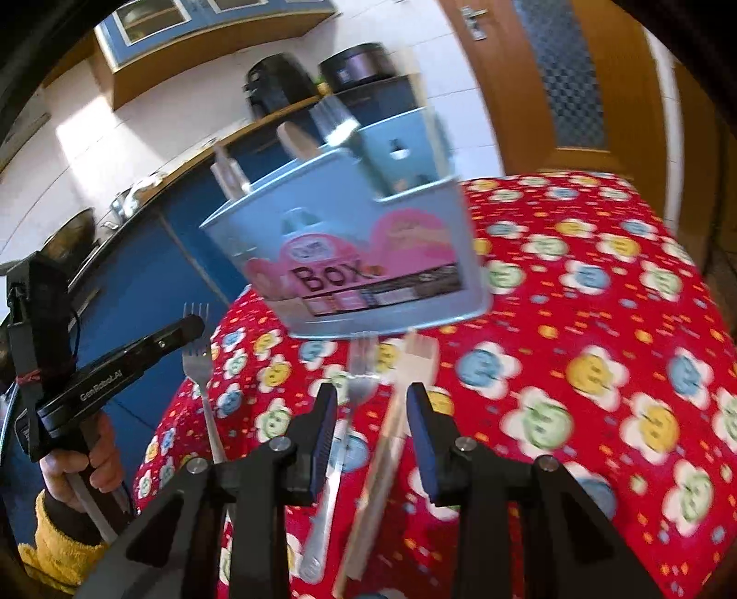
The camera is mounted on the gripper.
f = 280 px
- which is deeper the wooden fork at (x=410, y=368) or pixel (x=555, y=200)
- pixel (x=555, y=200)
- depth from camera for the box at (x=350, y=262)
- about 179mm
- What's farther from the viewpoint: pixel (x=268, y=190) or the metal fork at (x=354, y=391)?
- the metal fork at (x=354, y=391)
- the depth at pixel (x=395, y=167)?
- about 183mm
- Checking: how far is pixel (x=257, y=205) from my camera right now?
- about 159mm
